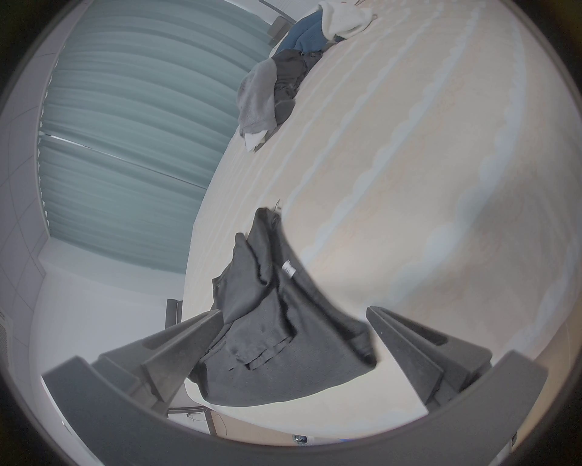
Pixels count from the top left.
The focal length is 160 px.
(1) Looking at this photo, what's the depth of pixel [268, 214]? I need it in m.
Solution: It's about 0.215 metres away.
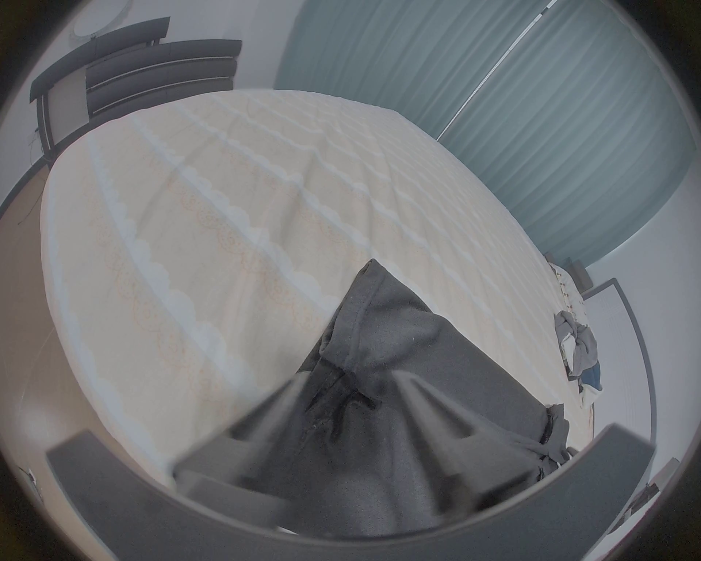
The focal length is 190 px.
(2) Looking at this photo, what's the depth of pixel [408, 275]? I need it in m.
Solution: It's about 0.194 metres away.
